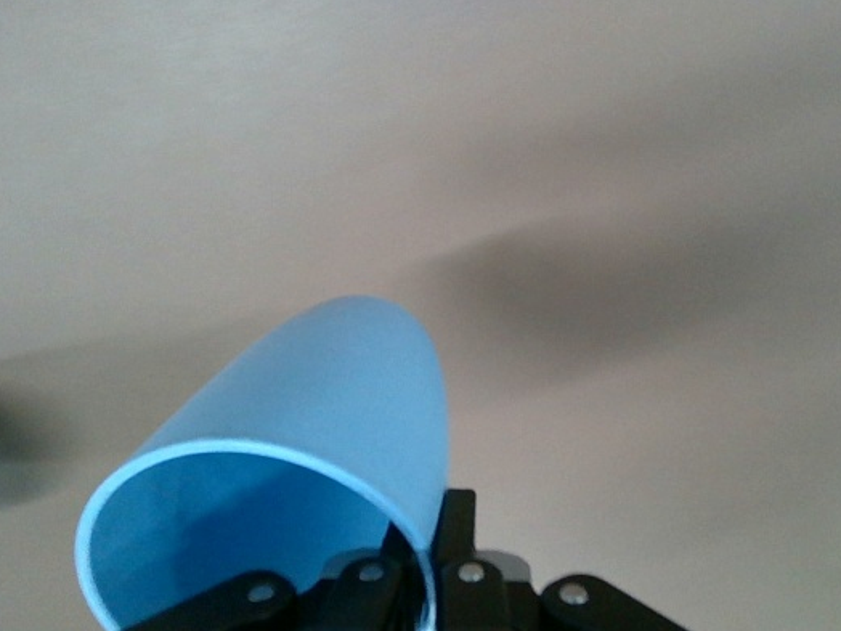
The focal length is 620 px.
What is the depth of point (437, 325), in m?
0.344
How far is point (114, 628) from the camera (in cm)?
13.5
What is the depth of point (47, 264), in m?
0.328
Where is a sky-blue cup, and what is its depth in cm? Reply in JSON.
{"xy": [310, 447], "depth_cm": 11.6}
